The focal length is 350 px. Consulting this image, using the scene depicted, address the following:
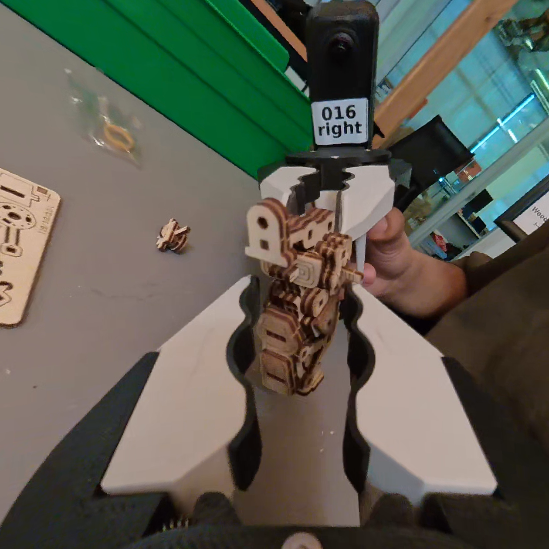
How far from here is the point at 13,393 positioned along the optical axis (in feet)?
0.424

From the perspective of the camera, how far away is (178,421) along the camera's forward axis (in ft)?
0.241

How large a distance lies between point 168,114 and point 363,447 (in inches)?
14.71

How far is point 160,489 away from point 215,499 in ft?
0.035

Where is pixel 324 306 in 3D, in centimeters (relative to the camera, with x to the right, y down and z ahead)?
(1.9, 1.3, 13.0)

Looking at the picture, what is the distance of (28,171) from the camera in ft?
0.683

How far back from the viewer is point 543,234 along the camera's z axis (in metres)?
0.336

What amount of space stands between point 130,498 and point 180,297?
0.527ft

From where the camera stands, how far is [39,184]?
20.7 cm

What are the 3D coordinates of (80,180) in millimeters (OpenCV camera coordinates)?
(-113, -52, 230)

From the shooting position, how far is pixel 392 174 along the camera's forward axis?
0.193m

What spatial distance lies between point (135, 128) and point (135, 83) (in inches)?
2.45

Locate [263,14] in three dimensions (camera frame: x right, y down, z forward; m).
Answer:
(-0.025, -0.930, 1.424)

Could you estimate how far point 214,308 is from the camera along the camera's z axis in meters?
0.114

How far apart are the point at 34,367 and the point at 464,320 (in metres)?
0.311

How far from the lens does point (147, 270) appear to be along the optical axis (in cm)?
21.4

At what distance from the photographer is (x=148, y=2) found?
309mm
